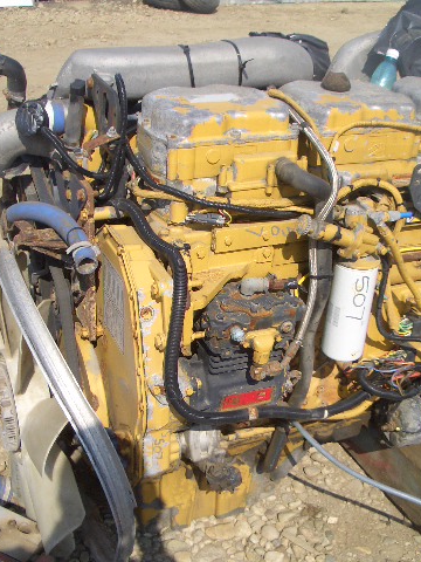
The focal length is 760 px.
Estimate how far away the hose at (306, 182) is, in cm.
168.8
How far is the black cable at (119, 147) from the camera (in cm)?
162.5
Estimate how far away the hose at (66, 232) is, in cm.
170.1
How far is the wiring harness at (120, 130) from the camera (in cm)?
162.5
